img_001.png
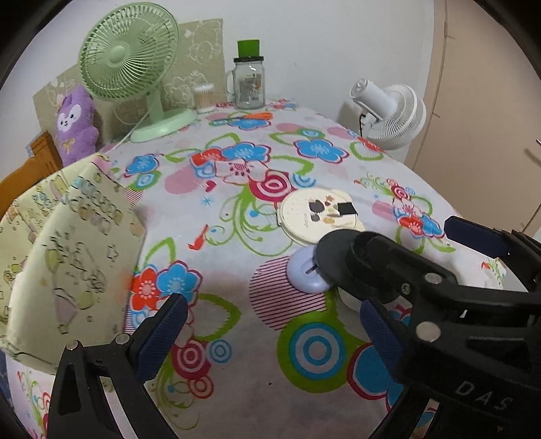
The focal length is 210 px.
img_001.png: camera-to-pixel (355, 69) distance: 56cm.
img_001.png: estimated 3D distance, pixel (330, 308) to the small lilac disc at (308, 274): 3cm.
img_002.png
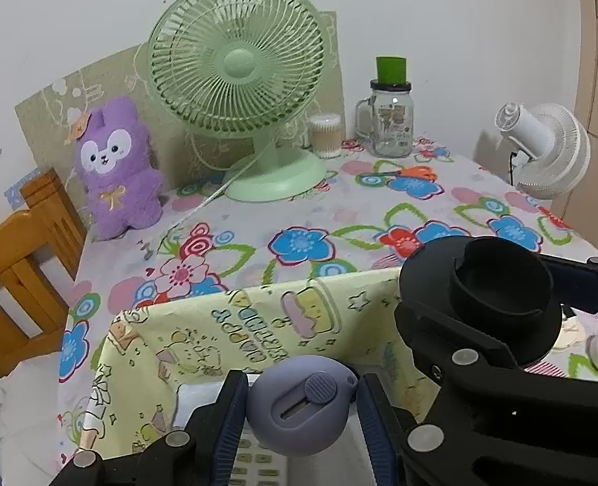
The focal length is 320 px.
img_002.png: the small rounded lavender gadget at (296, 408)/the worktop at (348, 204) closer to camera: The small rounded lavender gadget.
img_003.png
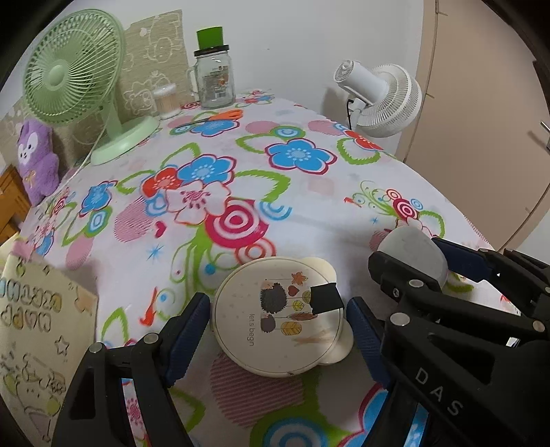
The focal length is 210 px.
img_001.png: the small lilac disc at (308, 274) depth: 15cm.
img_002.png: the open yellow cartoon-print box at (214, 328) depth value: 19cm.
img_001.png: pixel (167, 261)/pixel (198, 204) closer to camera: Pixel (167, 261).
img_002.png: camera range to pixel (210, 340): 20cm.
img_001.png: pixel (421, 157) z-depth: 92cm.
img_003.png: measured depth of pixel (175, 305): 13cm.
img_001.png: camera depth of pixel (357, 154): 28cm.
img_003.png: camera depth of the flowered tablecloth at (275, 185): 20cm.
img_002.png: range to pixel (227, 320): 19cm.
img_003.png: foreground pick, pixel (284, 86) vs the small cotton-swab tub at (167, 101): The small cotton-swab tub at (167, 101).
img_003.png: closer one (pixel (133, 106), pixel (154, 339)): Pixel (154, 339).
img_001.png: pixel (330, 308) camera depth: 14cm.
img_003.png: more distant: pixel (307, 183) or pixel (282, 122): Pixel (282, 122).
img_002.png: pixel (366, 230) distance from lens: 38cm.
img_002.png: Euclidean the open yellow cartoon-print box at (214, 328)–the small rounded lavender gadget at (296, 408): 10cm.
